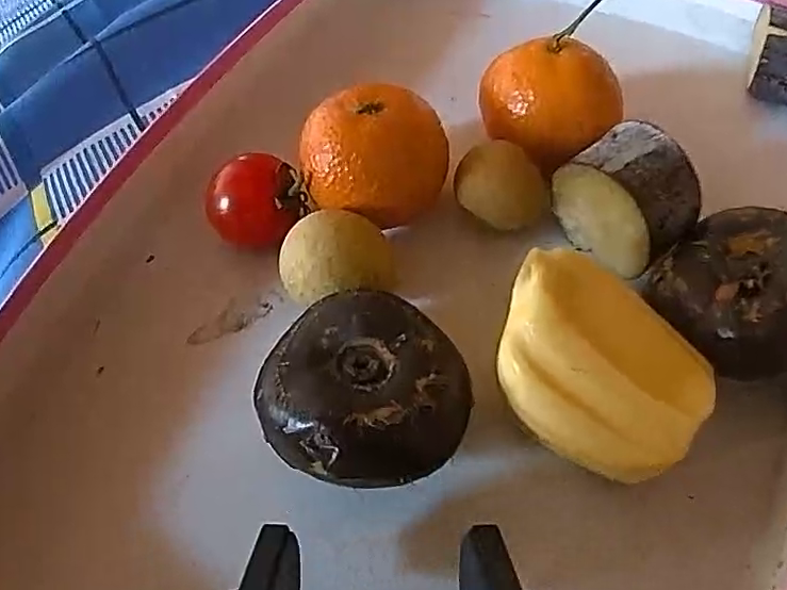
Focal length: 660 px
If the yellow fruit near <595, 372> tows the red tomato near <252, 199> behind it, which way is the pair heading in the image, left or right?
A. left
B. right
B. right
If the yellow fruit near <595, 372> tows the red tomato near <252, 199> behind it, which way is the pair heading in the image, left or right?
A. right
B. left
A. right
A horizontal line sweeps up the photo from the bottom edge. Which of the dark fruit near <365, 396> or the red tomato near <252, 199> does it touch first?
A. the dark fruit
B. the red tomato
A. the dark fruit
